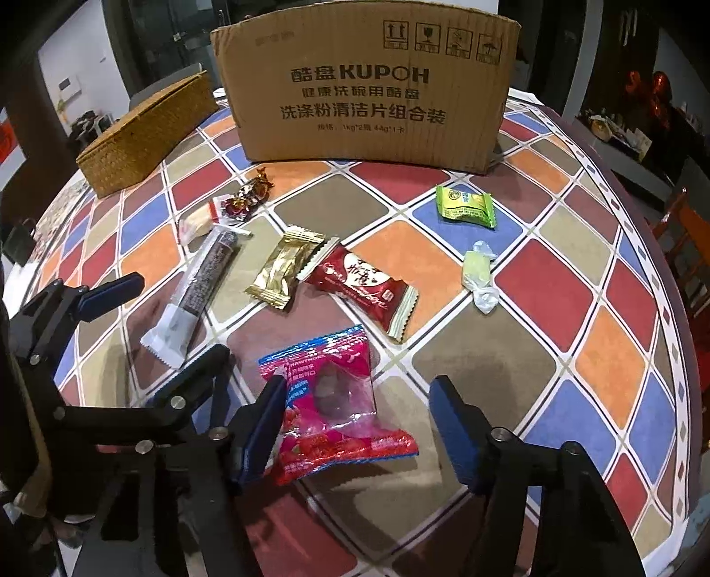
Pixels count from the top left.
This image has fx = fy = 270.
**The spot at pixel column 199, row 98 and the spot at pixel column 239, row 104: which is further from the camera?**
the spot at pixel column 199, row 98

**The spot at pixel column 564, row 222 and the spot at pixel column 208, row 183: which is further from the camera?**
the spot at pixel column 208, row 183

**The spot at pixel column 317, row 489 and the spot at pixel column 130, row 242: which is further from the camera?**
the spot at pixel column 130, row 242

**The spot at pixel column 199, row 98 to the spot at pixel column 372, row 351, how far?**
514 millimetres

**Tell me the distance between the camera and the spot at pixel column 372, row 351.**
140 millimetres

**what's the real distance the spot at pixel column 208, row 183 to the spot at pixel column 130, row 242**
102 millimetres

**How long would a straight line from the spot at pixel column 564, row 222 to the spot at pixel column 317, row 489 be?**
268 millimetres

